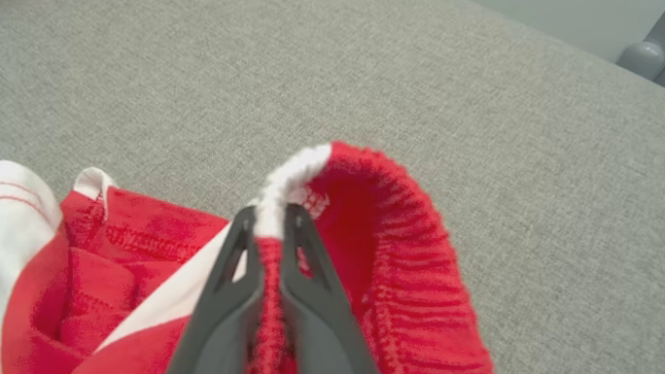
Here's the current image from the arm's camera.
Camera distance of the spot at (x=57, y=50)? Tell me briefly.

Estimated at 22.6 cm.

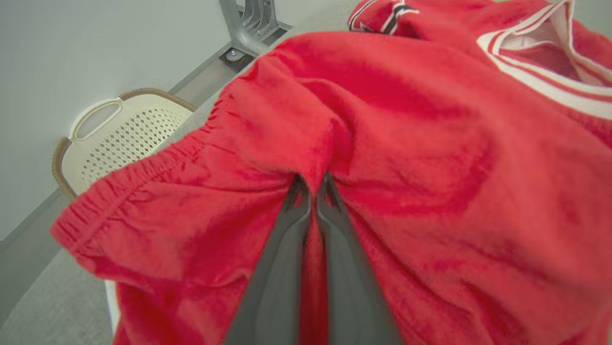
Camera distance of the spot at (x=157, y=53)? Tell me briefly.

Estimated at 49.6 cm.

